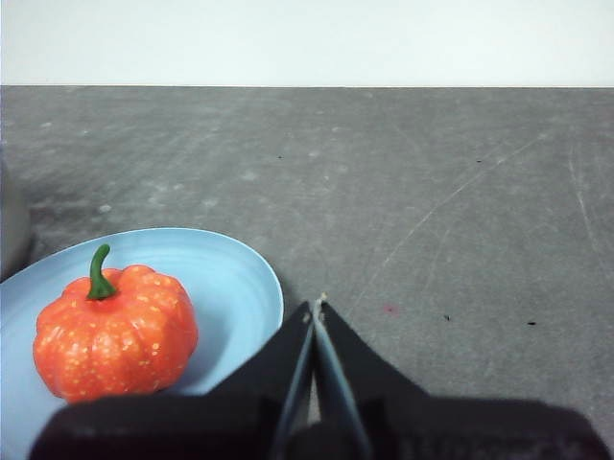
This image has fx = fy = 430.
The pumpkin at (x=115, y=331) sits 212 mm from the camera.
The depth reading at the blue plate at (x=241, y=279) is 313 mm.
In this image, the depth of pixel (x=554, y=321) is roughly 282 mm.
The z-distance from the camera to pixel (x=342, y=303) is 304 mm.
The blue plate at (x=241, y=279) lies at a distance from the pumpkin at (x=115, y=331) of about 111 mm.
